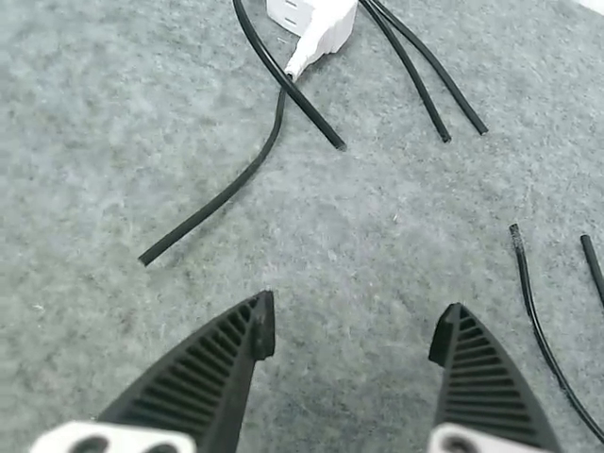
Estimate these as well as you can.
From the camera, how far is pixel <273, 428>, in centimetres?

It's roughly 15.3 cm from the lens.

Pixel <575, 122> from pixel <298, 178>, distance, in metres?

Estimated: 0.186 m.

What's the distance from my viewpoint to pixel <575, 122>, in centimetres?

Somewhere near 26.4 cm.

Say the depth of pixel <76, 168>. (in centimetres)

17.5 cm, roughly.

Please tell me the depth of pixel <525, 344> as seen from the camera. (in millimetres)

Maybe 190 mm.

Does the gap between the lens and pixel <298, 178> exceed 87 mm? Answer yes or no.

Yes.

